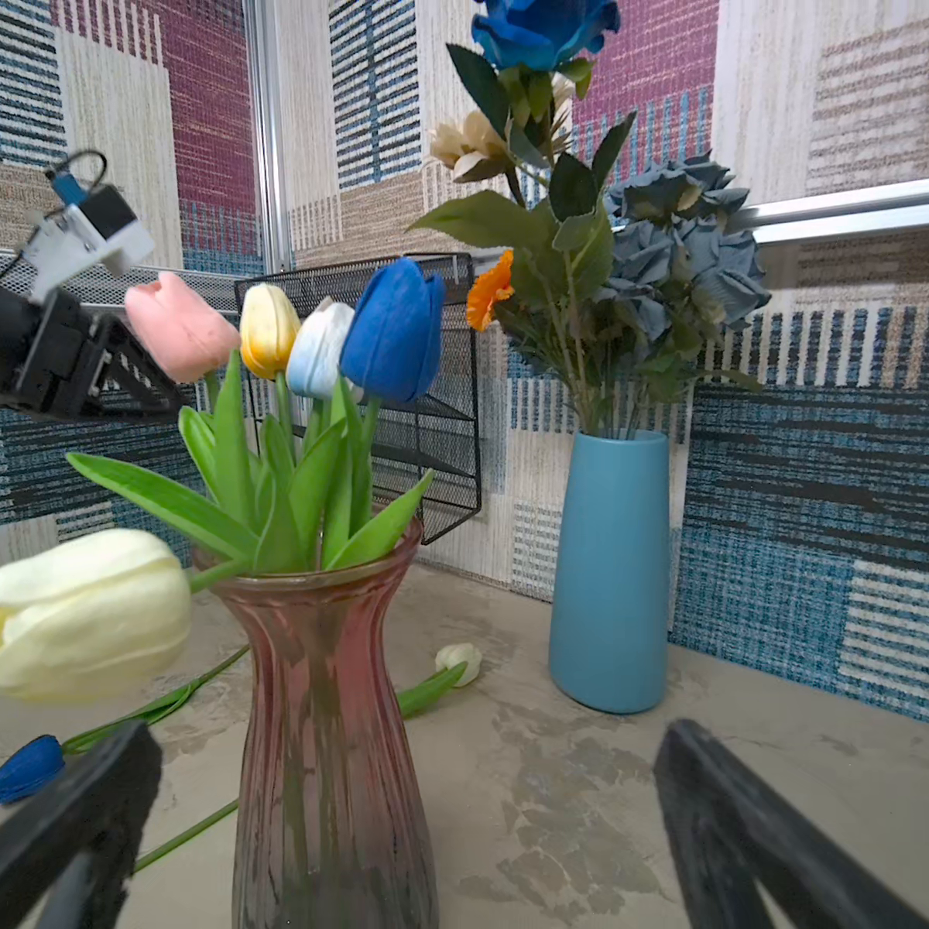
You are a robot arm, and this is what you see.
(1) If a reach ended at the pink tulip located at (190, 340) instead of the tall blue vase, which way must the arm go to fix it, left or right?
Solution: right
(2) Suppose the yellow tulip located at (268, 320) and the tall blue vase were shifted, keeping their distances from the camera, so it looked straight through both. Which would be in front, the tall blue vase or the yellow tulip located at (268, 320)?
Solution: the yellow tulip
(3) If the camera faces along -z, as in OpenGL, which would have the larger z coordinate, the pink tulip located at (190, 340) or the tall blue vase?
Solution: the pink tulip
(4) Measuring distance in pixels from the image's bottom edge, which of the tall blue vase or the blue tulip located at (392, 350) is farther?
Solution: the blue tulip
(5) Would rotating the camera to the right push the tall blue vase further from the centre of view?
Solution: no
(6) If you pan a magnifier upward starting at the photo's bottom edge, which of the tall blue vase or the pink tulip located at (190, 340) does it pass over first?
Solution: the tall blue vase
